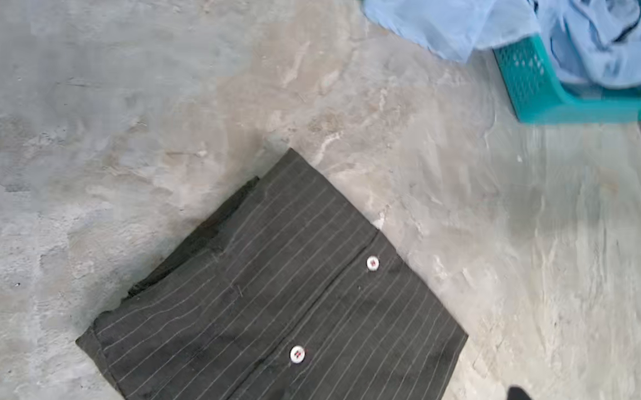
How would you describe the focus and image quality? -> Slightly soft, lacking fine detail
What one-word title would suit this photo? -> Laundry
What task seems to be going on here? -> Folding clothes
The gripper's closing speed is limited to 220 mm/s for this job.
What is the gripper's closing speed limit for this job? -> The gripper's closing speed is limited to 220 mm/s.
What's the depth of the point at column 536, row 1 in this frame? -> 43.7 centimeters.
